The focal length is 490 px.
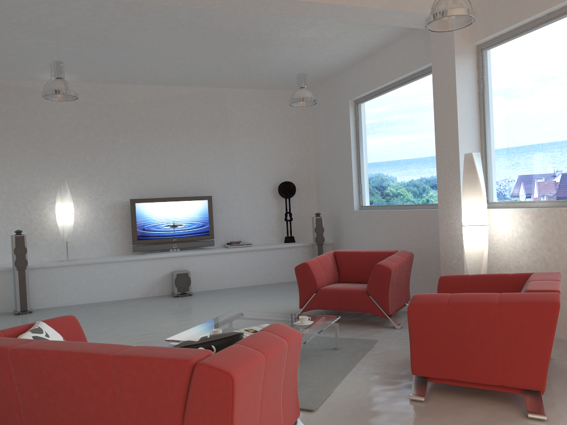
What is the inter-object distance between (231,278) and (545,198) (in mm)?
5058

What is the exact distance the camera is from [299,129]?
9333 mm

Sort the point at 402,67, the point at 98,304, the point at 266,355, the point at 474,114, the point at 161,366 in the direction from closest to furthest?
the point at 161,366 < the point at 266,355 < the point at 474,114 < the point at 402,67 < the point at 98,304

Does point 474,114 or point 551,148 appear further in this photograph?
point 474,114

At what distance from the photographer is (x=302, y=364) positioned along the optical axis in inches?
162

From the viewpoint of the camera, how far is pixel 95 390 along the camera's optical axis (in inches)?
86.7

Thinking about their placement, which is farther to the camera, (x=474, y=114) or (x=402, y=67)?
(x=402, y=67)

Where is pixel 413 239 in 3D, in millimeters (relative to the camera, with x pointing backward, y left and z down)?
(-6558, -1734, 359)

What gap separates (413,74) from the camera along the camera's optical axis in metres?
6.52

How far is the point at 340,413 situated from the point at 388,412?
31 centimetres

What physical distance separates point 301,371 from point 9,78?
6.57 metres

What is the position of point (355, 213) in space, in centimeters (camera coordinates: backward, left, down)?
(-802, -117, 1)

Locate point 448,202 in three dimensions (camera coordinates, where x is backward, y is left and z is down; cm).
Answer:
(-556, -186, -11)

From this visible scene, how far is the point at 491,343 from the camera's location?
3120 mm

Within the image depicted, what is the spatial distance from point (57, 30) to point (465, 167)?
4.80m

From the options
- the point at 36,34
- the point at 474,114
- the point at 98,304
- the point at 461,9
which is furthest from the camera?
the point at 98,304

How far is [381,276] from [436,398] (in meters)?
1.94

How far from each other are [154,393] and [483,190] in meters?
3.87

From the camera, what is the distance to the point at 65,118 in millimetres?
7924

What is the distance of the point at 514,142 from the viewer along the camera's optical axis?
504 centimetres

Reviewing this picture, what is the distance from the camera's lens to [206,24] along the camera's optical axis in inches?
226

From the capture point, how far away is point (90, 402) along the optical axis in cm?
223

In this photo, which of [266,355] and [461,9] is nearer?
[266,355]
